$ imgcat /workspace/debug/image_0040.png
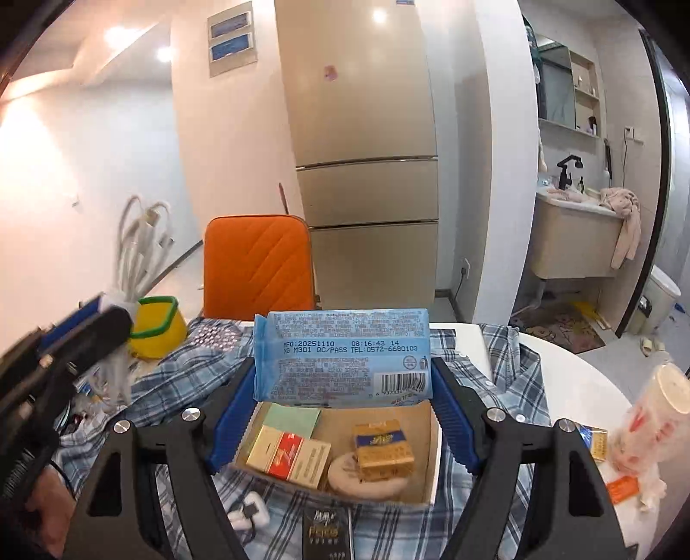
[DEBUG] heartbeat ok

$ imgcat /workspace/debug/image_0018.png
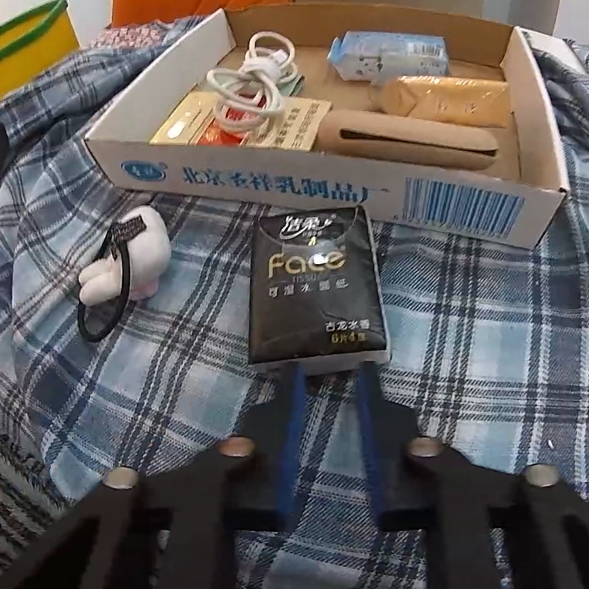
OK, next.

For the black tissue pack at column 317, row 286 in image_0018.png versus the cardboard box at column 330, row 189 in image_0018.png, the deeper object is the cardboard box.
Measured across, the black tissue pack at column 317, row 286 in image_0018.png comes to 46 mm.
